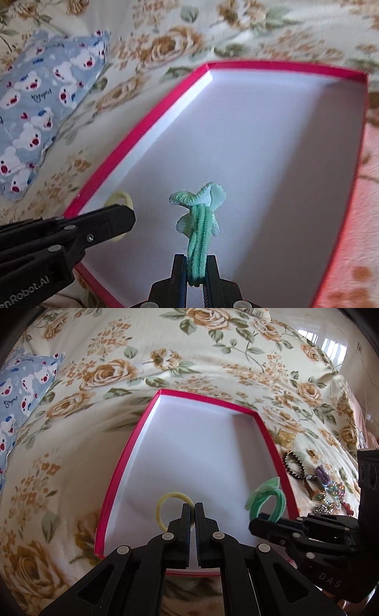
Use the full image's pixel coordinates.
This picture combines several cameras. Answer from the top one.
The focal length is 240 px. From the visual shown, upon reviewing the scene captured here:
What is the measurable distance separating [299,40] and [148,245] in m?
0.394

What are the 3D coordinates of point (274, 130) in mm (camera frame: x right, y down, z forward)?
(78, -24, 211)

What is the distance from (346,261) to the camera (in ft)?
0.345

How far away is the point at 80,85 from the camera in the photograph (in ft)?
2.010

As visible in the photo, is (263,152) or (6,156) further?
(6,156)

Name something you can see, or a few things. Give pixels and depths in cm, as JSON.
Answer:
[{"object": "ruffled bow", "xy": [200, 221], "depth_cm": 11.0}]

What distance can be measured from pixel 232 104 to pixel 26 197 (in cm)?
45.5

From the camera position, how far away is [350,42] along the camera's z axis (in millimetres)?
279

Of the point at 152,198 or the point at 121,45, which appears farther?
the point at 121,45

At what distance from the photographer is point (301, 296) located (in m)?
0.102

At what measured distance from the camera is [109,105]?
0.506 meters

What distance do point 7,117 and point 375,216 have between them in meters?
0.667

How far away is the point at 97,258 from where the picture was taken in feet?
0.606

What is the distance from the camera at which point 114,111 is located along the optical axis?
1.487 ft

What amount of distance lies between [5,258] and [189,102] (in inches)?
10.47

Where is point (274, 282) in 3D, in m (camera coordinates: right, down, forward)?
(0.050, 0.073, 0.116)

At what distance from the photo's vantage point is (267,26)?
41.2 cm

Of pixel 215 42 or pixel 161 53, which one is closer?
pixel 215 42
